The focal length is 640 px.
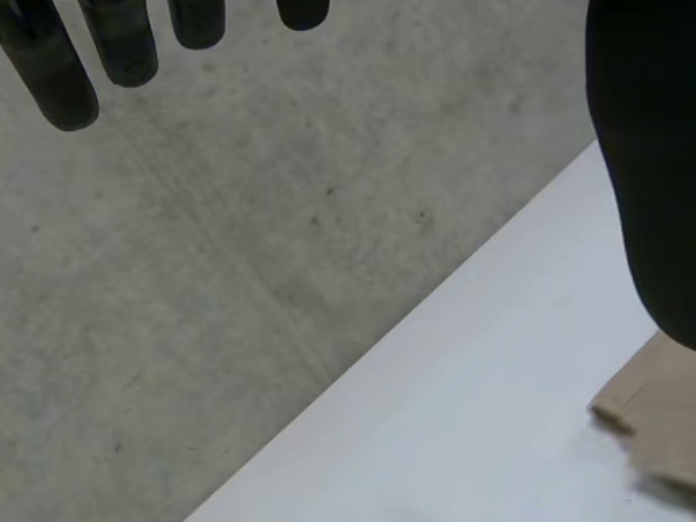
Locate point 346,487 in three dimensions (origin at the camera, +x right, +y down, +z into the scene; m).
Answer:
(-0.001, 0.167, 0.467)

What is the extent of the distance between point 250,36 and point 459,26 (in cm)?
27.3

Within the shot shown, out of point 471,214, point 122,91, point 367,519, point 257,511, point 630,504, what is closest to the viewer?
point 630,504

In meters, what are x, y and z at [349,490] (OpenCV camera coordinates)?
(0.001, 0.167, 0.459)

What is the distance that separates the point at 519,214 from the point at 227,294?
1.218ft

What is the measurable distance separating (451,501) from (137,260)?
1.335ft

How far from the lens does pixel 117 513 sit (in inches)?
24.02

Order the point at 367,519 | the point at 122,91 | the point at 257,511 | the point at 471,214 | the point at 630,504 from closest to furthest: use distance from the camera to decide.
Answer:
the point at 630,504 < the point at 367,519 < the point at 257,511 < the point at 122,91 < the point at 471,214

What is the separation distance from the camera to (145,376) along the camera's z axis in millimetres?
630

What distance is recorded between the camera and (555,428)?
36.9 centimetres

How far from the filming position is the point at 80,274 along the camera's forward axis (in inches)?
24.23

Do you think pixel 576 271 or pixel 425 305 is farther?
pixel 425 305

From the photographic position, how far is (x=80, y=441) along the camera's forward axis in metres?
0.602

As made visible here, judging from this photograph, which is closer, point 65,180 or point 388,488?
point 388,488

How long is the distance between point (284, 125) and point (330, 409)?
0.313 meters

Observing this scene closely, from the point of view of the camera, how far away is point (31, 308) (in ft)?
1.954

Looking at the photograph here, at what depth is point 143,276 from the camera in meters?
0.638

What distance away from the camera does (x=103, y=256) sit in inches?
24.60

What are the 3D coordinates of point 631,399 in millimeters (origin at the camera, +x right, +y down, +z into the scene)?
(154, 75, 349)

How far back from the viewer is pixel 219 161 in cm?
67.8

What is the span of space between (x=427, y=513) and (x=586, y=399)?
0.115 metres

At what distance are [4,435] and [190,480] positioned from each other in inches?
7.22

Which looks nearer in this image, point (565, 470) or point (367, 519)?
point (565, 470)
